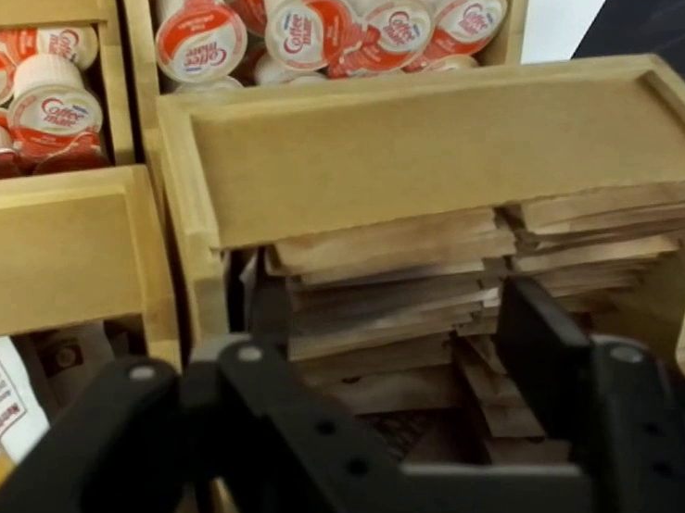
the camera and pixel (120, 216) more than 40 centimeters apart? No.
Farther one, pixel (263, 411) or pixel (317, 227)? Pixel (317, 227).
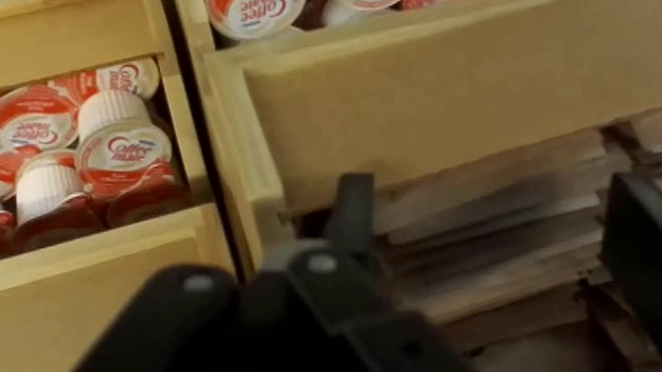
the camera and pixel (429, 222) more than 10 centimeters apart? Yes.
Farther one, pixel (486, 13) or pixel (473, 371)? Pixel (486, 13).
